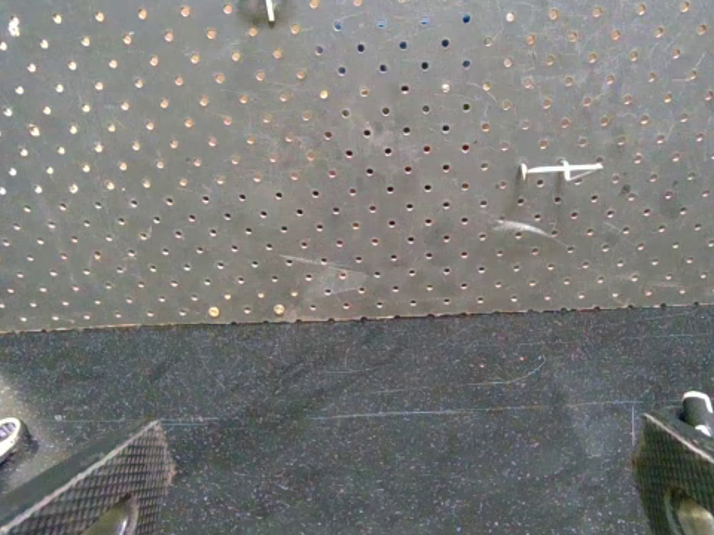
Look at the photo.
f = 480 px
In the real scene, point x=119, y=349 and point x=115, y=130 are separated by 16.3 cm, point to point.
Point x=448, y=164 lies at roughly 32.1 cm from the camera.
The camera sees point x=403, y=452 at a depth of 26.9 cm.
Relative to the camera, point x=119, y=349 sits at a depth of 37.7 cm.
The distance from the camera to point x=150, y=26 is 29.7 cm.
